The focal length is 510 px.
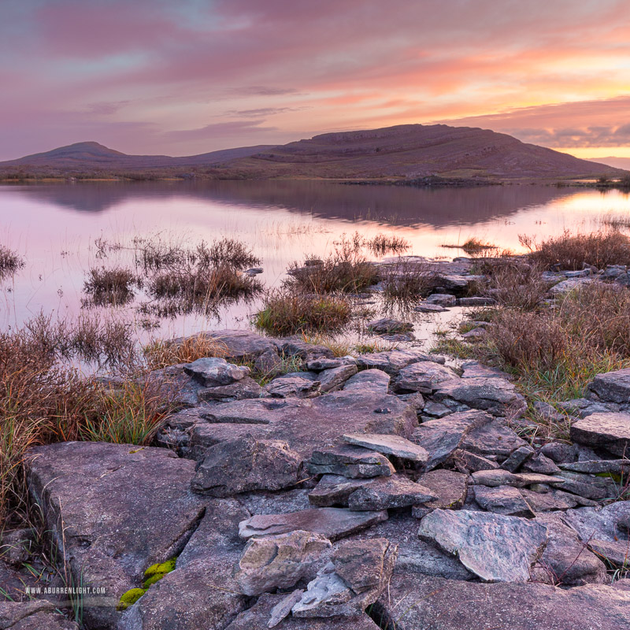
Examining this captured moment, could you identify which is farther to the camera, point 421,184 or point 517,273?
point 421,184

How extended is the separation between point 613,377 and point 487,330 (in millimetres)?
3101

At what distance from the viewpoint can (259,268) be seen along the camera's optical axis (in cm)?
1459

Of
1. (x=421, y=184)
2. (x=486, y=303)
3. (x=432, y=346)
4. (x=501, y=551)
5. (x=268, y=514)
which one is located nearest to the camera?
(x=501, y=551)

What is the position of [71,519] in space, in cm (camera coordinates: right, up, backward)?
(-143, -120, -299)

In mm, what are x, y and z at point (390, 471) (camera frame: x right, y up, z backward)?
(467, -961, -3139)

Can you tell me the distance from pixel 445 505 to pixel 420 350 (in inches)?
184

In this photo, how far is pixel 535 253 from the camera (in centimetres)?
1391

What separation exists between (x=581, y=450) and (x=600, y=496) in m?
0.63

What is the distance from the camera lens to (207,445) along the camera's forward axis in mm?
4008

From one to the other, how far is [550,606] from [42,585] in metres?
2.59

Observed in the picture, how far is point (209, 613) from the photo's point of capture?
2.31 meters

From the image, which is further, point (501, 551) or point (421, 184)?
point (421, 184)

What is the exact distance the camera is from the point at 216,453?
3.42 meters

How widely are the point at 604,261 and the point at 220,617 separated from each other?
45.1ft

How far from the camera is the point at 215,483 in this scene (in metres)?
3.24

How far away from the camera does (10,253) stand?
580 inches

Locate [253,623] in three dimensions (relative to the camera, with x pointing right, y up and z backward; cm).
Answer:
(-27, -134, -223)

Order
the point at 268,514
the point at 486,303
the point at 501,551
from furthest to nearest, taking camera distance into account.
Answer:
1. the point at 486,303
2. the point at 268,514
3. the point at 501,551

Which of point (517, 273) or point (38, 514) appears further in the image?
point (517, 273)

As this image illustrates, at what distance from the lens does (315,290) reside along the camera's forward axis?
10633 millimetres

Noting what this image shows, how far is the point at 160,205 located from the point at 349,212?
471 inches

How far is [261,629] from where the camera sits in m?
2.19
